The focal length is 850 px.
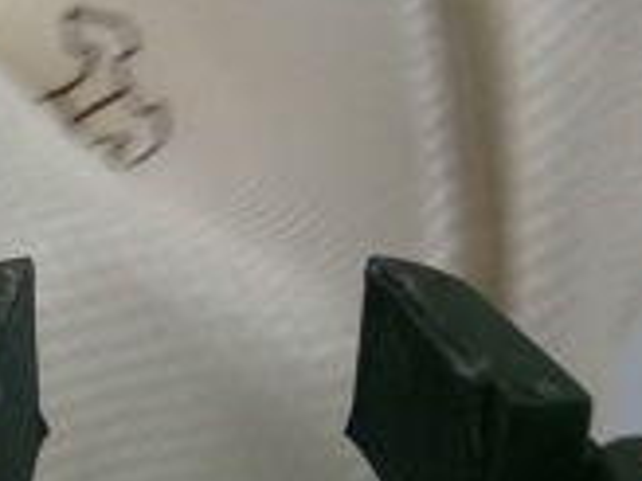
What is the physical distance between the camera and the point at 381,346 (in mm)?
101

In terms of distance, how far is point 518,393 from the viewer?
3.07 inches

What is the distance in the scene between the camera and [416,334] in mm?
91

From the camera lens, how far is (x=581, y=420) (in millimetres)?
78

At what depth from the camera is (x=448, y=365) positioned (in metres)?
0.085

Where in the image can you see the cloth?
(205, 25)

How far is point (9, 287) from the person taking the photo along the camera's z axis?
0.091m

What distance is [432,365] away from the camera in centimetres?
8.8

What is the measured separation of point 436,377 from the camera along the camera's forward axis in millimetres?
87
